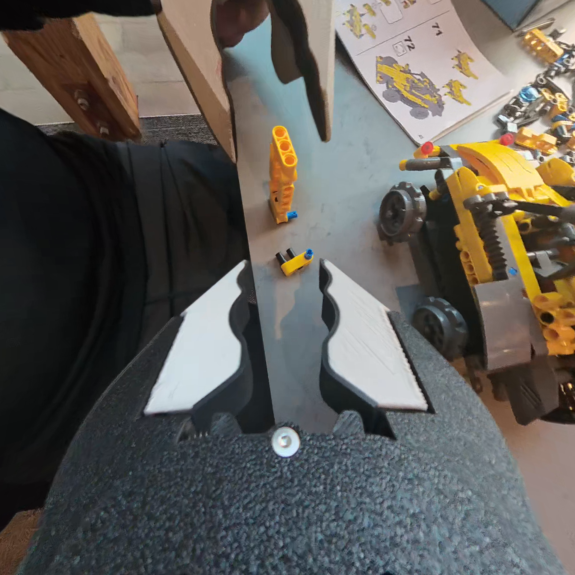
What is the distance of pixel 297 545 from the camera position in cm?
3.9

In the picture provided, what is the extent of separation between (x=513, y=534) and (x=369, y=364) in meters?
0.040

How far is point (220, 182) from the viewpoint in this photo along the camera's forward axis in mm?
297

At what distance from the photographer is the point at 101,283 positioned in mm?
200

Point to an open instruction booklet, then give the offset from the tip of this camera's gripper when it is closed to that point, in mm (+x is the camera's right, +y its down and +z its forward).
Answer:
(420, 71), offset (122, -184, 68)

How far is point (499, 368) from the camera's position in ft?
0.375

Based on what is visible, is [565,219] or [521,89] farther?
[521,89]

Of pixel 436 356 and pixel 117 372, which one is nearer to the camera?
pixel 436 356

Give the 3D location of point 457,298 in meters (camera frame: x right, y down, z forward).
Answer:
(0.109, 0.007, 0.155)

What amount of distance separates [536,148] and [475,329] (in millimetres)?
194

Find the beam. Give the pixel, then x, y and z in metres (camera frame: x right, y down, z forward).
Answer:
(281, 174), at (-0.003, -0.059, 0.125)

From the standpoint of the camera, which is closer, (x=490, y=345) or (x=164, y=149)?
(x=490, y=345)

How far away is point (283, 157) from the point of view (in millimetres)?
118

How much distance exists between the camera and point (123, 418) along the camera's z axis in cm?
5.9

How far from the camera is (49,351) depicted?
6.76 inches

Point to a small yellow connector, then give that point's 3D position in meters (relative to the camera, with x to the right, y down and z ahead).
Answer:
(294, 263), at (0.005, -0.017, 0.166)

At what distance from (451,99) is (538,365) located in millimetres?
229

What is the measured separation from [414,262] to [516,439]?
0.136m

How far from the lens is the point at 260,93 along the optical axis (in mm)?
202

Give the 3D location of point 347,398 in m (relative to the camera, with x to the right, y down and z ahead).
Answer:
(0.017, 0.031, 0.068)
